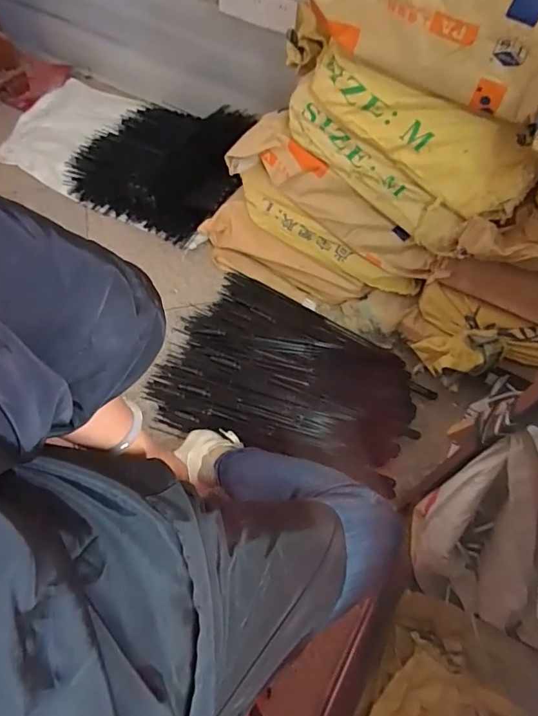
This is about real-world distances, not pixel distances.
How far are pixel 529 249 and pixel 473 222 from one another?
10.8cm

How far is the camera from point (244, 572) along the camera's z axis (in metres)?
0.43

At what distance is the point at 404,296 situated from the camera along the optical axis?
1239 mm

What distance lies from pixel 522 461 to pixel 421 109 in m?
0.61

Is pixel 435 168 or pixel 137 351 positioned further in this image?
pixel 435 168

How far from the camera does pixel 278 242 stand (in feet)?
4.41

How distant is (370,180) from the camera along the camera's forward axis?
992 millimetres

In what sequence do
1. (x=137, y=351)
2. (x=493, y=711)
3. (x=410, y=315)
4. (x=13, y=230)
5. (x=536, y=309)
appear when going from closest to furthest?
(x=13, y=230) < (x=137, y=351) < (x=493, y=711) < (x=536, y=309) < (x=410, y=315)

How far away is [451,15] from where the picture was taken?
0.67 meters

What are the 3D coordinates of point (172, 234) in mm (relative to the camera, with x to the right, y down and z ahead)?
(-315, -405, 1519)

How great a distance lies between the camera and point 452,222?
90.7 cm

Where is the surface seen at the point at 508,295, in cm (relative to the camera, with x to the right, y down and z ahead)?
(51.7, -13.7, 102.7)

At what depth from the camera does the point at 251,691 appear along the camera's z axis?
430 mm

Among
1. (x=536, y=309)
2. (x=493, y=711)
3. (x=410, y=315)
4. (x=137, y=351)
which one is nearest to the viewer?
(x=137, y=351)

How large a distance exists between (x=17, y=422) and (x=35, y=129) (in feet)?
7.24

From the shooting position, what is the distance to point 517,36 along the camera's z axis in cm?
64.4

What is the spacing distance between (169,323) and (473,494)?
0.87 meters

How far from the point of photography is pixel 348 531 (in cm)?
53.6

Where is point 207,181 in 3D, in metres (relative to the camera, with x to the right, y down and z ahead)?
(-0.197, -0.572, 1.498)

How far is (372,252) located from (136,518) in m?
0.99

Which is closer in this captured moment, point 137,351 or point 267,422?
point 137,351

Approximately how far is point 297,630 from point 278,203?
1.02 metres

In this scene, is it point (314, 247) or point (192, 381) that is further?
point (314, 247)
